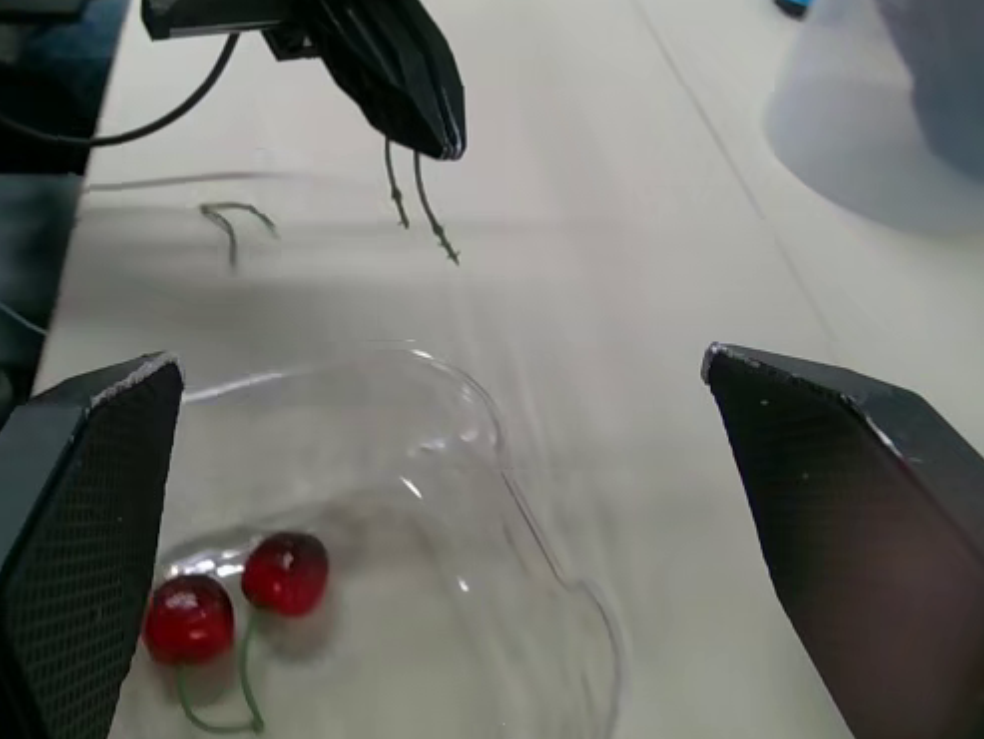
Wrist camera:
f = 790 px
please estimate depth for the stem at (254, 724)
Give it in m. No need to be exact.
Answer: 0.26 metres
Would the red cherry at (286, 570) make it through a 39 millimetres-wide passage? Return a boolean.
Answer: True
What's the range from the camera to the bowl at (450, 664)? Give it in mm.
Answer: 281 millimetres
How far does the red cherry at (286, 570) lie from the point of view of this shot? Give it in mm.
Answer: 277 millimetres
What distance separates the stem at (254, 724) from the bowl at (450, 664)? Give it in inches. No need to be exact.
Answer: 3 inches
